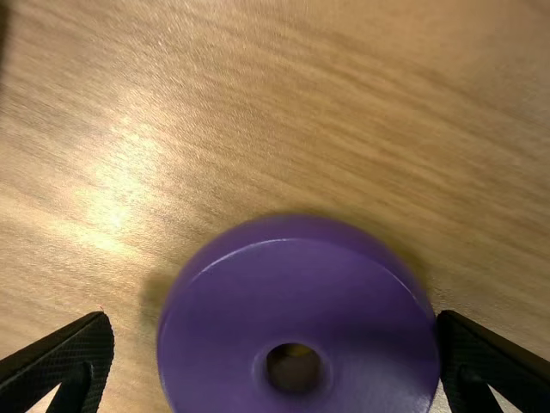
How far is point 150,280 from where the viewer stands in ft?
0.35

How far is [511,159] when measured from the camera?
0.09 meters

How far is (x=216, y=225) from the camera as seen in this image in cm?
10.0

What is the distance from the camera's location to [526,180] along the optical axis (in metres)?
0.09

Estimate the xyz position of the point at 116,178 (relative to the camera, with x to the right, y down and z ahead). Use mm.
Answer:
(-46, -9, 99)

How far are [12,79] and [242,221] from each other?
0.08 m

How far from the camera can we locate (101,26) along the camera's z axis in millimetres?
91

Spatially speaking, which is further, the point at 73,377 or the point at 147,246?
the point at 147,246

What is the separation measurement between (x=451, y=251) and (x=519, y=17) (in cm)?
6.2

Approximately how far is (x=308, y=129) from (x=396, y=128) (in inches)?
0.94

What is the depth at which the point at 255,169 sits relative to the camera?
0.10m

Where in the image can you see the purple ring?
(223, 327)

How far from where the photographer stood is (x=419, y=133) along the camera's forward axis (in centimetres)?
9.0

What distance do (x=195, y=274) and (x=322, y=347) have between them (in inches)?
1.47

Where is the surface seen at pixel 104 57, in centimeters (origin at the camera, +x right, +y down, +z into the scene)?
(-4.6, -4.2, 9.2)

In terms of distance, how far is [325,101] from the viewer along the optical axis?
0.09m

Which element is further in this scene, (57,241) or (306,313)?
(57,241)
